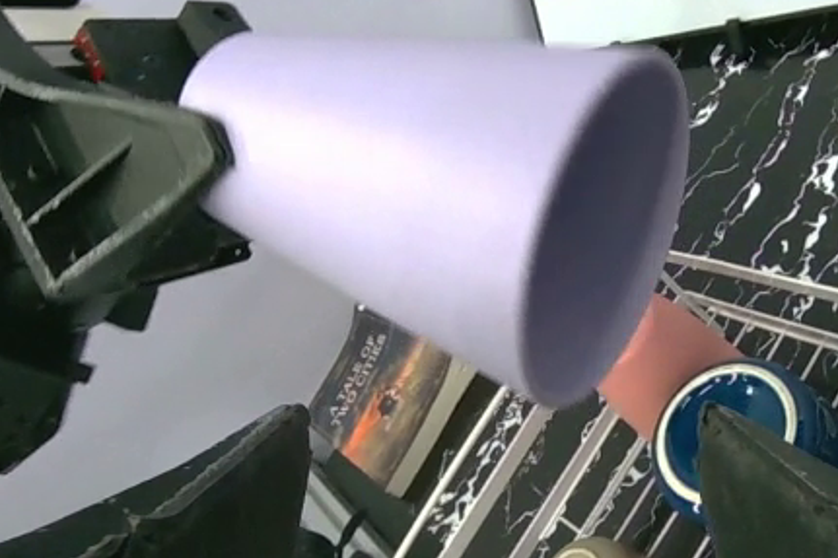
Operator: Would the blue mug survive a crop that discards the right half of the image?
Robot: no
Operator: After the wrist spins the camera 180 degrees about its viewing axis, where does the pink cup appear, left or right?
Robot: left
Operator: Swiping the blue mug away from the gripper: right or left, from the camera's view?
Robot: right
Operator: Would pushing the pink cup toward the gripper mean moving it rightward in the camera's view?
Robot: no
